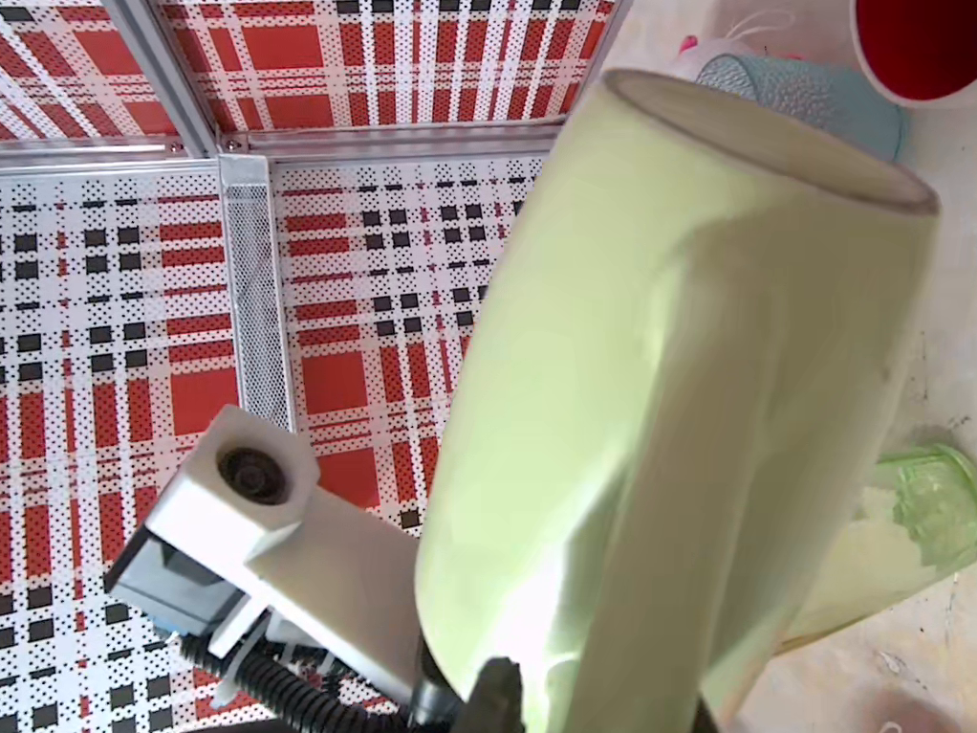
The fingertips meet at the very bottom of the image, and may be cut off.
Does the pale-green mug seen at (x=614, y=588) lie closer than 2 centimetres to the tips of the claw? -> no
